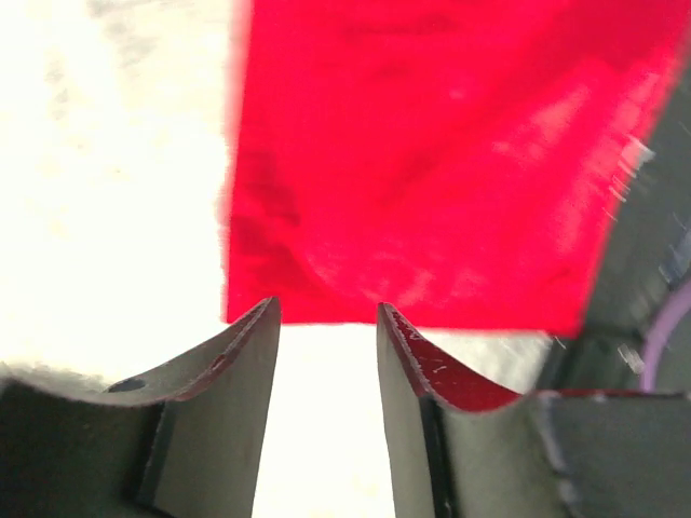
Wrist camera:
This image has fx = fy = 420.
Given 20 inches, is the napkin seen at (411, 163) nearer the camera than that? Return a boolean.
True

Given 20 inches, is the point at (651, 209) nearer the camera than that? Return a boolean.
True

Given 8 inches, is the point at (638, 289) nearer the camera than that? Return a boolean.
False

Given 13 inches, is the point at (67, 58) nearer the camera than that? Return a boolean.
True

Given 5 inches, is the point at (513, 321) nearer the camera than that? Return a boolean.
False

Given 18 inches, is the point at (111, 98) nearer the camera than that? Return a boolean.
True

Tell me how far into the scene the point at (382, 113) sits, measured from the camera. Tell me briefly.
Maybe 8.9 inches.

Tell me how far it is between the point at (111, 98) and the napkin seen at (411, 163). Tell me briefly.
Roughly 6.2 inches.

